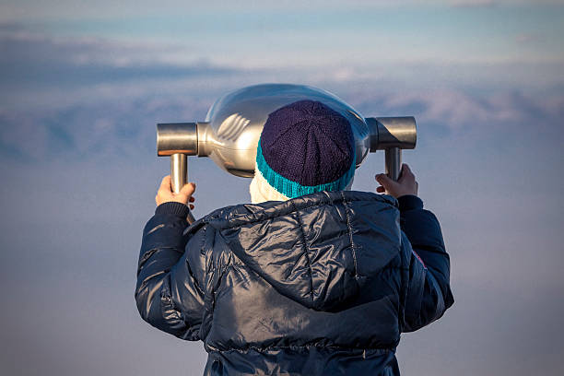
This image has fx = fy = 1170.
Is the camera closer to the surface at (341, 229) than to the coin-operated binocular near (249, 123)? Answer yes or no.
yes
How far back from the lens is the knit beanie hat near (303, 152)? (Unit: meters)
2.13
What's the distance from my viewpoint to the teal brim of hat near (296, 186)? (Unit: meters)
2.15
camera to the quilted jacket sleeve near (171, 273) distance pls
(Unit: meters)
2.26
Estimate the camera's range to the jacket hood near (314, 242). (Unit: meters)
2.07
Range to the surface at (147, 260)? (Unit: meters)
2.38
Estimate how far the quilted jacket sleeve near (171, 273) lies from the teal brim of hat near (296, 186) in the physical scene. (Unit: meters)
0.31
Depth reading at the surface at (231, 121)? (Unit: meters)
2.56
